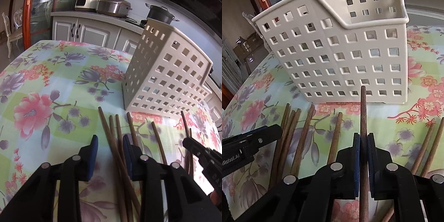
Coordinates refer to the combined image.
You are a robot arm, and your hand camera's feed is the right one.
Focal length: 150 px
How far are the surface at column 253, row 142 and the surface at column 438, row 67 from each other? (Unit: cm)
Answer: Looks like 26.8 centimetres.
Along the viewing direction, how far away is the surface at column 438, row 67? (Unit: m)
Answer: Looks like 0.177 metres.
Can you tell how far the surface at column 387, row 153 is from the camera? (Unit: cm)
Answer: It's roughly 9.4 centimetres from the lens.
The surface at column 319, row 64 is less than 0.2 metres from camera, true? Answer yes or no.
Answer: yes
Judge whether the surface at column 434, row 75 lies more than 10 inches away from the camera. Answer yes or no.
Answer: no
